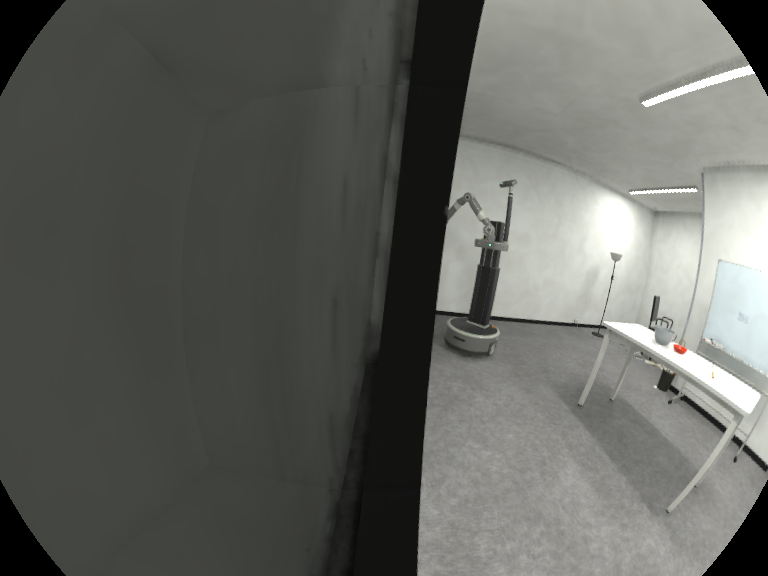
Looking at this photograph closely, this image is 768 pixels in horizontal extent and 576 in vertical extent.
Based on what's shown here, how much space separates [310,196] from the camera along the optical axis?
10.69 inches

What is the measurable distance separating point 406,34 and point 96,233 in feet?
7.28

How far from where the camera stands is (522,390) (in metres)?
1.90

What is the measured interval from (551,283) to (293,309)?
4427 mm

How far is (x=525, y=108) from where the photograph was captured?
1966 mm

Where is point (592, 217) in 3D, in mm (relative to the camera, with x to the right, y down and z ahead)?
(3629, -1227, 3357)

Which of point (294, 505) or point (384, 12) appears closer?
point (294, 505)

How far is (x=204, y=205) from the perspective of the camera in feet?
0.34

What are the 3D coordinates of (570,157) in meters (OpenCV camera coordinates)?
(2.753, -1.927, 2.776)

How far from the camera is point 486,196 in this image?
340.2 centimetres

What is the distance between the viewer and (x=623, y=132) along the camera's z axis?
153.7 centimetres

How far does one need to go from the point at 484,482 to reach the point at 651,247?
19.817 ft

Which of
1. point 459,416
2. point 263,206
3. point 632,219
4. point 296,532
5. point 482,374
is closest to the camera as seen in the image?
point 263,206

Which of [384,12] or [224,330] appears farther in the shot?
[384,12]

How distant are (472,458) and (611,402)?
1.66m

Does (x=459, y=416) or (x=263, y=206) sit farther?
(x=459, y=416)

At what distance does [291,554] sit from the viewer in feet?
0.74

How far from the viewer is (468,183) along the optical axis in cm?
337.3

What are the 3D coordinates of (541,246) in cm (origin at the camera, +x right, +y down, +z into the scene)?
(248.4, -65.5, 352.4)

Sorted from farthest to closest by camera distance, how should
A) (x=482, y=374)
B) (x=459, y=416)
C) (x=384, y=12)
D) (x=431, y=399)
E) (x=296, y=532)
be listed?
1. (x=482, y=374)
2. (x=431, y=399)
3. (x=459, y=416)
4. (x=384, y=12)
5. (x=296, y=532)

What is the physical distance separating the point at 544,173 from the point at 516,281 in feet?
5.96

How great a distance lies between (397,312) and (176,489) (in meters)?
0.15

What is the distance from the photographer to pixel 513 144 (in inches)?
119.17
